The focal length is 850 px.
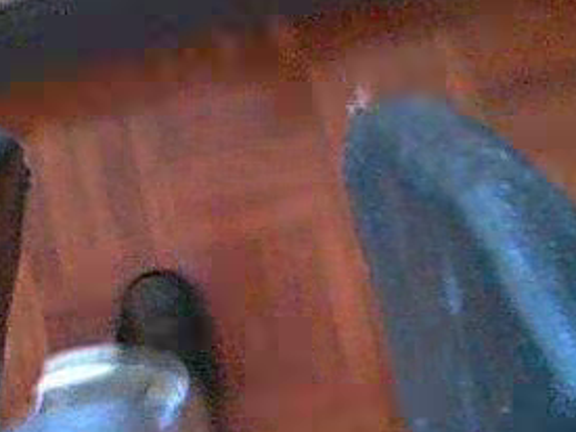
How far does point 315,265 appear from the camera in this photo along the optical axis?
65.4cm

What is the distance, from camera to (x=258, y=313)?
66.2 centimetres

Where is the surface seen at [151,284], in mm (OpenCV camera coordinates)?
(-107, 53, 647)

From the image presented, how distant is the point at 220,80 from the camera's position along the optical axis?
25.08 inches

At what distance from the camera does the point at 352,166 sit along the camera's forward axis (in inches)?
4.07

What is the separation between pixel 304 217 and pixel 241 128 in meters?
0.082

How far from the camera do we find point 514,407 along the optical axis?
67 millimetres

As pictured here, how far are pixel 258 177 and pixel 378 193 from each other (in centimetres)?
55.5

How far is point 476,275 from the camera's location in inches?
2.76

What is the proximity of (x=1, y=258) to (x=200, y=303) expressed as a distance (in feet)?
1.889

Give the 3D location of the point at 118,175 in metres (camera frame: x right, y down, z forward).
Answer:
(-0.134, -0.032, 0.650)

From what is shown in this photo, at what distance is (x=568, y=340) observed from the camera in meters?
0.062

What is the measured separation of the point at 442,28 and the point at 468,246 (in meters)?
0.589

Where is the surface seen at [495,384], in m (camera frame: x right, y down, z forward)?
(0.016, 0.013, 0.069)

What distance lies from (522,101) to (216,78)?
0.227 meters

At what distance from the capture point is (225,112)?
2.106ft

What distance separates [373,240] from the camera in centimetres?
9.7
